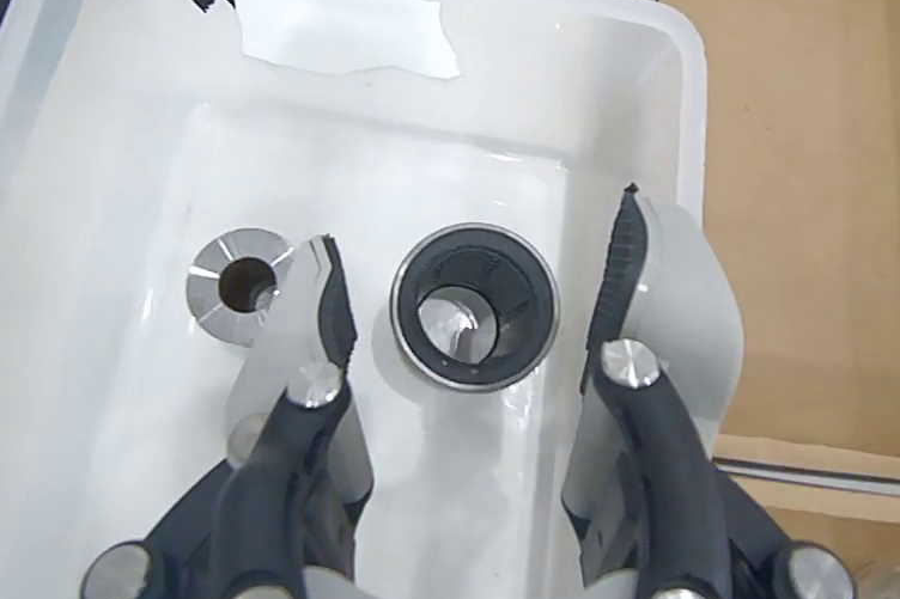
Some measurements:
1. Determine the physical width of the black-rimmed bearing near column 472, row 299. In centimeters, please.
5.1 cm
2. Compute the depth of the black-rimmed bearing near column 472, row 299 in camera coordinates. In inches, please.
8.2 in
